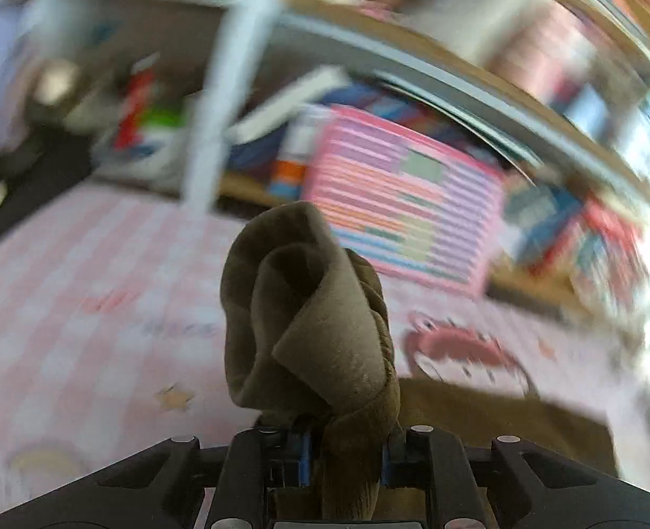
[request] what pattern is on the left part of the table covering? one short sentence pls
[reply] It has a pale pink and white checked pattern.
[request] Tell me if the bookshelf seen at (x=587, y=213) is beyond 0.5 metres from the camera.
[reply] Yes.
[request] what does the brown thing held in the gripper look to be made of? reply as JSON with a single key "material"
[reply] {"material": "fabric"}
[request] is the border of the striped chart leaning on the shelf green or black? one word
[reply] Pink
